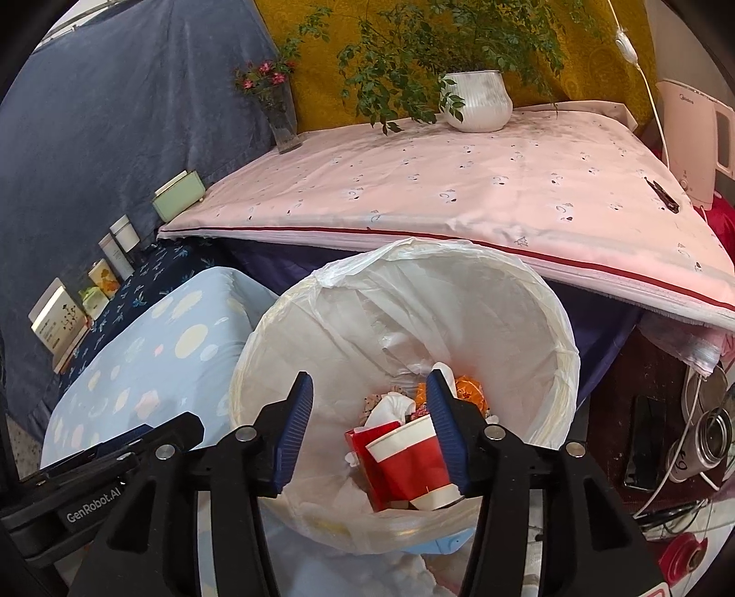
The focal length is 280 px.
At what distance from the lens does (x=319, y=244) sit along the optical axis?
345 millimetres

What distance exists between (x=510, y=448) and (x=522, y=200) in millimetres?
253

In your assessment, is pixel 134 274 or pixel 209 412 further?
pixel 134 274

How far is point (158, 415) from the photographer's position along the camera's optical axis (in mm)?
220

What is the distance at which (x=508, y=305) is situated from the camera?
0.223 meters

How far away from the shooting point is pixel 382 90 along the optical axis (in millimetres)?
437

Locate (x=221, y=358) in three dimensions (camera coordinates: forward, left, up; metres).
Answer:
(0.254, 0.147, -0.049)

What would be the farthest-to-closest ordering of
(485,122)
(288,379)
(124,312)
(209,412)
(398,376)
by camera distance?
(124,312), (485,122), (398,376), (288,379), (209,412)

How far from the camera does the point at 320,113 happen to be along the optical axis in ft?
3.087

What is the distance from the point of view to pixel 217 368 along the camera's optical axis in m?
0.243

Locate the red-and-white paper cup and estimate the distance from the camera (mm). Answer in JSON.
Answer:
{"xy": [409, 459], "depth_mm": 232}

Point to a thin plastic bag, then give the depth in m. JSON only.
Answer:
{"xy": [558, 340], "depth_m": 0.149}

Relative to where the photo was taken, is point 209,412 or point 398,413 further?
point 398,413

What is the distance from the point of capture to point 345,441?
313 mm

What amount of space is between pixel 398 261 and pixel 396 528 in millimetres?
223

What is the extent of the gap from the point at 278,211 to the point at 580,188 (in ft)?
1.303

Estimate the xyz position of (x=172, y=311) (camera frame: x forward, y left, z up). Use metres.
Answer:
(0.364, 0.306, -0.004)

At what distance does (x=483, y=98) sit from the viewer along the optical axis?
409mm

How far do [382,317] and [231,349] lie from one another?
165 mm
